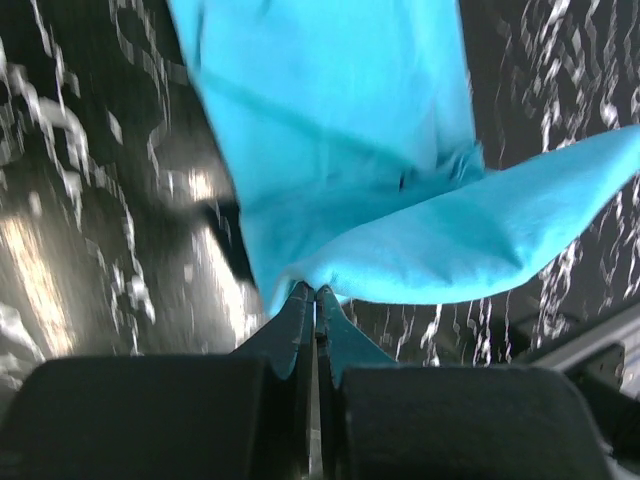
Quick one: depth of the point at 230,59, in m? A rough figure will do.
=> ~0.23 m.
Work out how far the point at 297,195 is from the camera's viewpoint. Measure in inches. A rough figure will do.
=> ~11 in.
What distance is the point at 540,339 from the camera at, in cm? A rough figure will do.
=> ~43 cm.
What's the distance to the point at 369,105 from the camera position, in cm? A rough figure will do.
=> ~28 cm.
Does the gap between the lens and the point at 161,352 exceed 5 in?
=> Yes.
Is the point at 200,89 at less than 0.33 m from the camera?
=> Yes.
